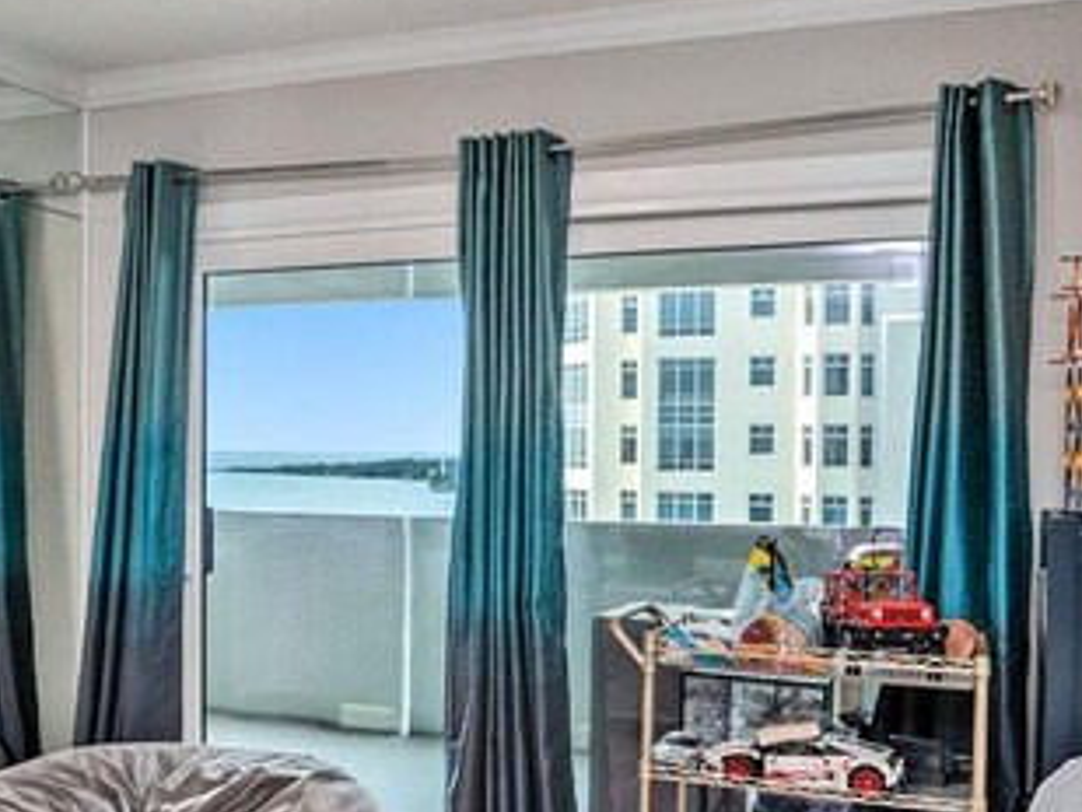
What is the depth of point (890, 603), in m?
2.872
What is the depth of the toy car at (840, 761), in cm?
282.2
